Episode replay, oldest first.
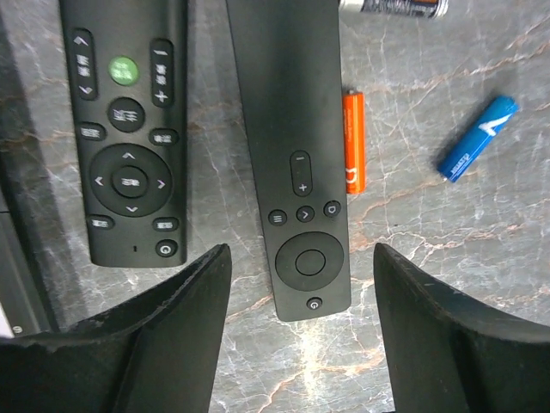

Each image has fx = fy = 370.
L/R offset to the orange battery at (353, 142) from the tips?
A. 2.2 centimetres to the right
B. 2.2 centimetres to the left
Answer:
A. 2.2 centimetres to the right
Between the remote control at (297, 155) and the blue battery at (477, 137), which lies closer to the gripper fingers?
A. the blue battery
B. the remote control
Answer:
B. the remote control
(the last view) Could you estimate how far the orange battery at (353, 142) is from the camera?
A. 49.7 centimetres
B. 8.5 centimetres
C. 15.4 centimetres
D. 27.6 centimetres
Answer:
C. 15.4 centimetres
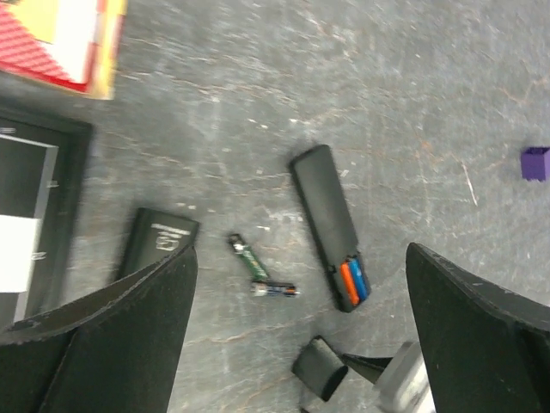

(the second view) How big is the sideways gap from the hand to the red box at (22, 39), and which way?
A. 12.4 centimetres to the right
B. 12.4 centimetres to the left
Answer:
B. 12.4 centimetres to the left
